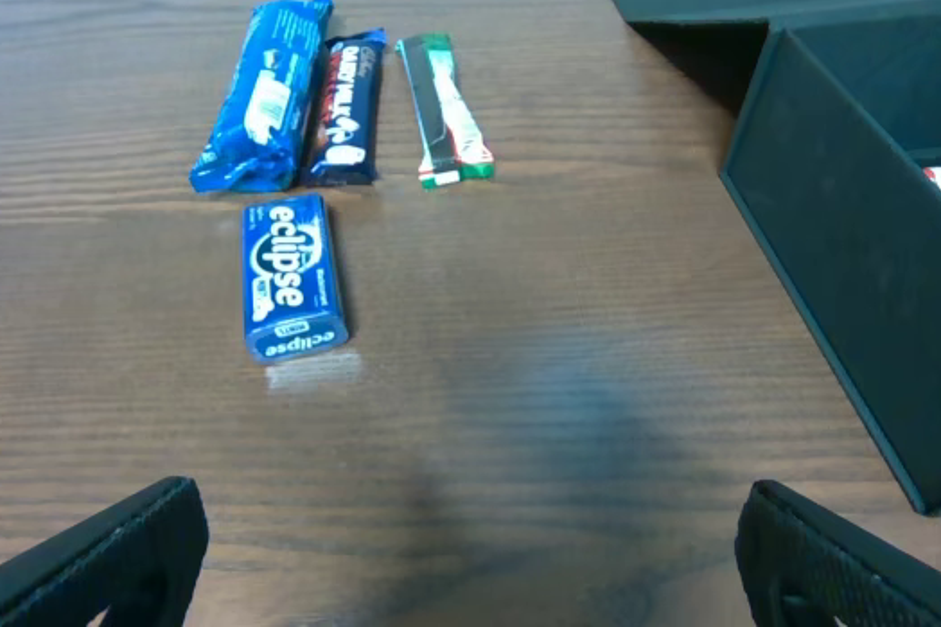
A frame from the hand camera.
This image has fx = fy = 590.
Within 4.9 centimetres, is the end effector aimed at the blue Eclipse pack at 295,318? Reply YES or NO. NO
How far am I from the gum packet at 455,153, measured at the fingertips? 23.8 centimetres.
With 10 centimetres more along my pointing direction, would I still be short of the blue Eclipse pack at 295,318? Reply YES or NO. YES
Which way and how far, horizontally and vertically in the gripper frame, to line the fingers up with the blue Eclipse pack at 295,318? 6.8 centimetres left, then 3.6 centimetres down.
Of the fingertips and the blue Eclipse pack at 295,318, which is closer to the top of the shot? The blue Eclipse pack at 295,318.
